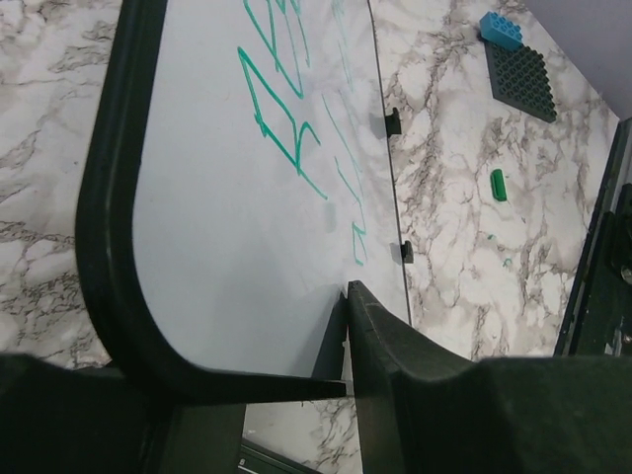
**Question:** Sliding the camera sideways to get the blue brick at x=501, y=32 out of the shot quickest, which way should it move, right or left?
**Answer:** left

**Question:** Pulling the blue brick at x=501, y=32 toward the side edge of the photo it's farthest from: right or left?
**Answer:** left

